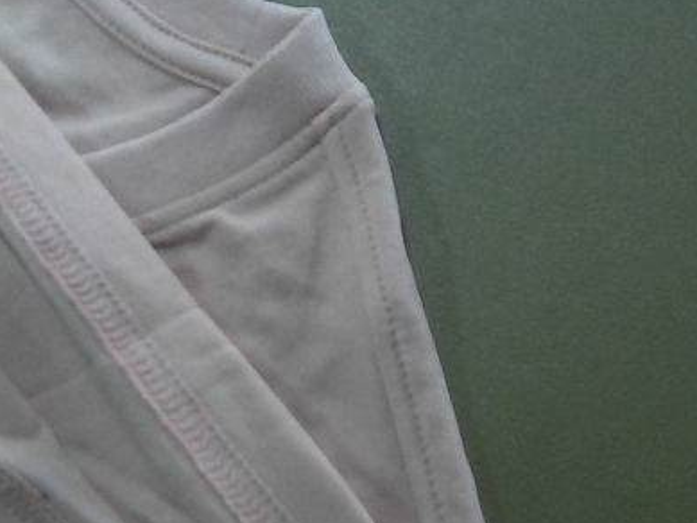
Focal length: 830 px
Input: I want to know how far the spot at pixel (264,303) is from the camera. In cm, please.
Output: 17 centimeters.
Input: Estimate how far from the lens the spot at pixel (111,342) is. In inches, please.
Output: 7 inches.
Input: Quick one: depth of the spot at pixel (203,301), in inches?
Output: 7 inches.
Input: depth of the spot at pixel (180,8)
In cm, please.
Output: 18 centimeters.
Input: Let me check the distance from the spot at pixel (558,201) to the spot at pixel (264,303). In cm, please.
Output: 6 centimeters.
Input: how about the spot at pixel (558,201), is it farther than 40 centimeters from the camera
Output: No.
